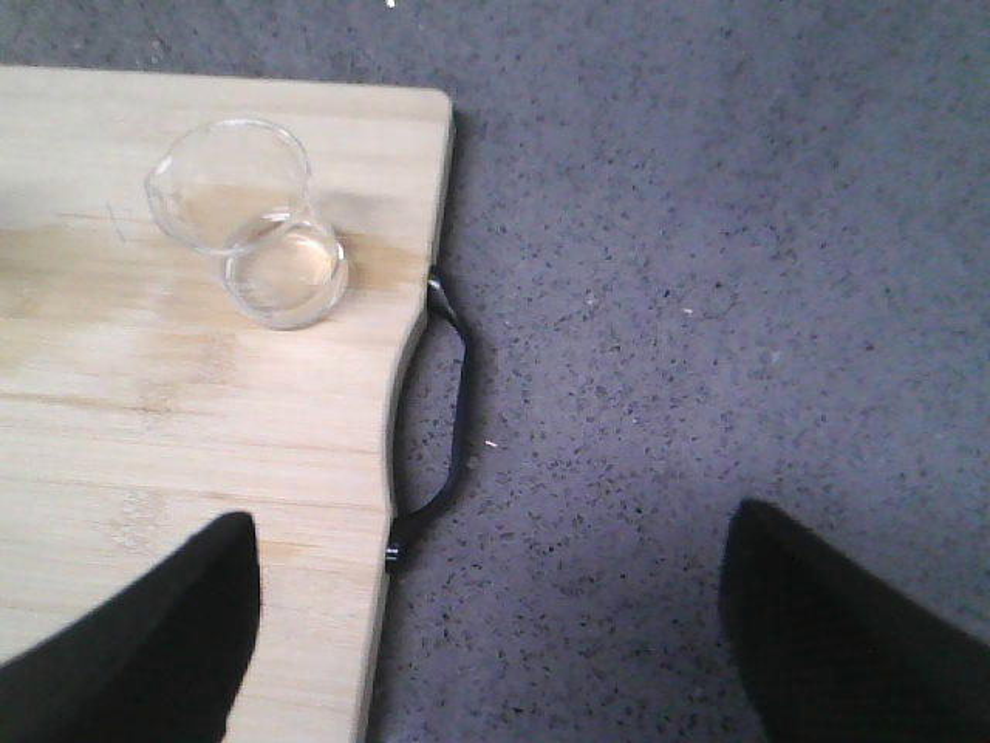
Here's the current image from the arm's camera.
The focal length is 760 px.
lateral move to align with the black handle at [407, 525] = Left 0.030 meters
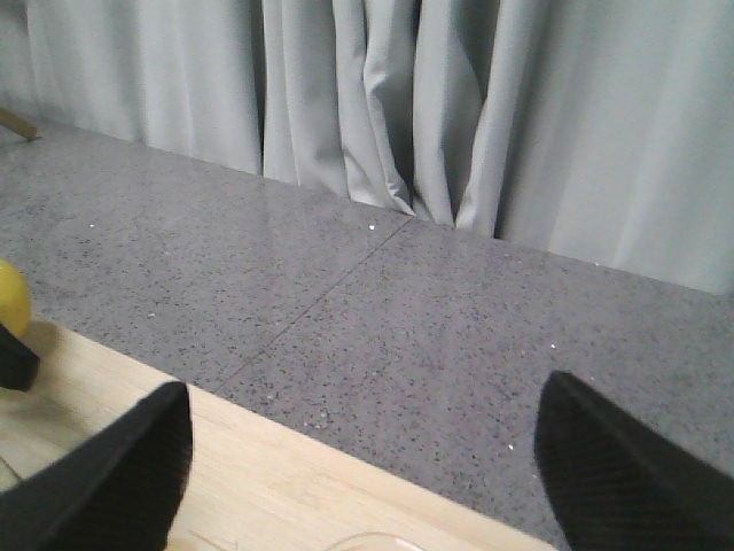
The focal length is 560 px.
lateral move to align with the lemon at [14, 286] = Left 0.202 meters
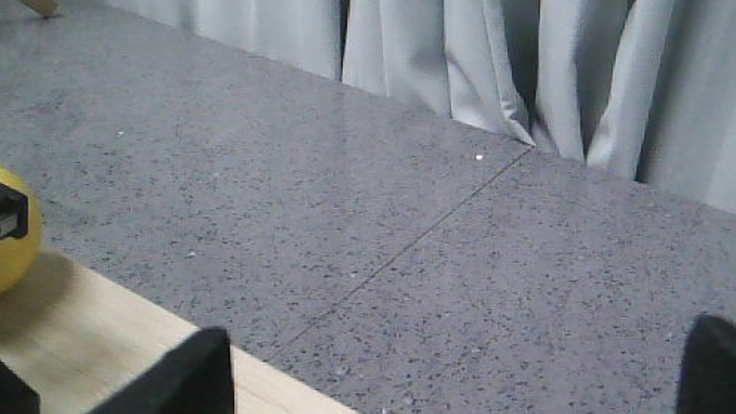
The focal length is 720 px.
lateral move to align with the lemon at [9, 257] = Left 0.195 meters
